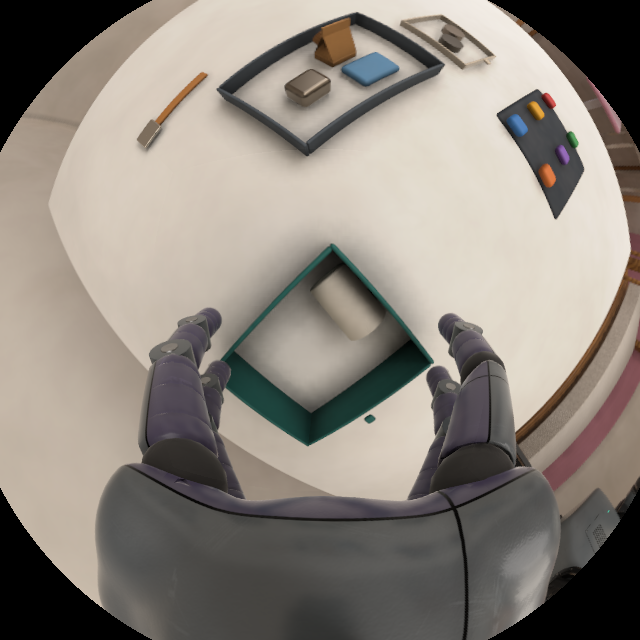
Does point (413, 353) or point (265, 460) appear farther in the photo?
point (265, 460)

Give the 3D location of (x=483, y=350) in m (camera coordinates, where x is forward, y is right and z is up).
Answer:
(0.081, 0.076, -0.014)

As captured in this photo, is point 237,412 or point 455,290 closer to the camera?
point 455,290

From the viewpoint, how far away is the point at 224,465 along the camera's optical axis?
7.5 centimetres

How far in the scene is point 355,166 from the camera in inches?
6.76

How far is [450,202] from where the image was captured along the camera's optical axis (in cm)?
17.6

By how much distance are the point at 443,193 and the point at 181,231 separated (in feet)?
0.942

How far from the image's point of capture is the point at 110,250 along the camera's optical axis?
0.666 feet

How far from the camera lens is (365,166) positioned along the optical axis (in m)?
0.171

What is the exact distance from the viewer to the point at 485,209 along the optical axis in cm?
17.4

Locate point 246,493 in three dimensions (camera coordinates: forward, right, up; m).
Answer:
(0.357, -0.164, -0.386)

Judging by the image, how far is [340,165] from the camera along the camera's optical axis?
0.172 m

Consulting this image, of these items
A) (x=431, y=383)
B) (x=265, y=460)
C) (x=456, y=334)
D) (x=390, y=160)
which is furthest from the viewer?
(x=265, y=460)

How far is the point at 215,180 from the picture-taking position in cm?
17.8

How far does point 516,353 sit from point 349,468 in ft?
1.115

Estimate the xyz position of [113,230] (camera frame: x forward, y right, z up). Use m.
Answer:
(0.193, -0.297, 0.129)

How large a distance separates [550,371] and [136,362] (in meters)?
0.884

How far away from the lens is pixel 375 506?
0.085 ft

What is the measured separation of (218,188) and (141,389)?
430 mm

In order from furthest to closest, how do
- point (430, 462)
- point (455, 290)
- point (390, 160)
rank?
1. point (455, 290)
2. point (390, 160)
3. point (430, 462)

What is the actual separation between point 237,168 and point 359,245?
0.493 ft

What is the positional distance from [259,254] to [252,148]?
0.116m
